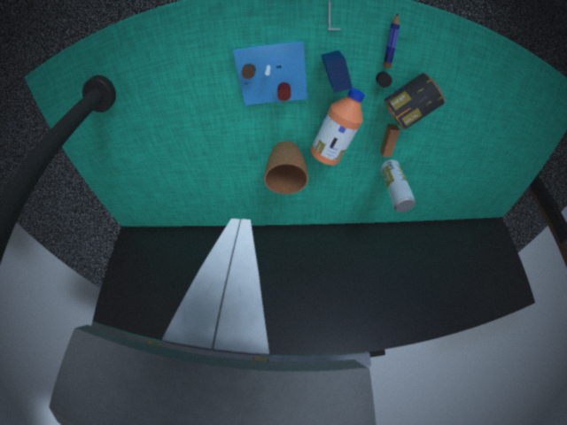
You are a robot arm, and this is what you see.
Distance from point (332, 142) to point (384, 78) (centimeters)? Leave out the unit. 16.7
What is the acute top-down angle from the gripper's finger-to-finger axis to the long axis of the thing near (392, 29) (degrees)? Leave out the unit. 88
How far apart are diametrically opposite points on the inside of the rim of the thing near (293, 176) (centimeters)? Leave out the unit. 8.4
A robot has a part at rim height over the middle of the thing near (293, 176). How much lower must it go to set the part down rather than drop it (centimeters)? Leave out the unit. 9.0
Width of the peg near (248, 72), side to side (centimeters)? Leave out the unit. 2.5
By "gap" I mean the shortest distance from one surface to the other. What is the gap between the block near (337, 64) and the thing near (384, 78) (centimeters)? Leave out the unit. 5.9
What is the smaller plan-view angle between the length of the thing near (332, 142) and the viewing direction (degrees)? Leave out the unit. 16
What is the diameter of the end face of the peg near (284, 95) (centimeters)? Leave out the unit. 2.5
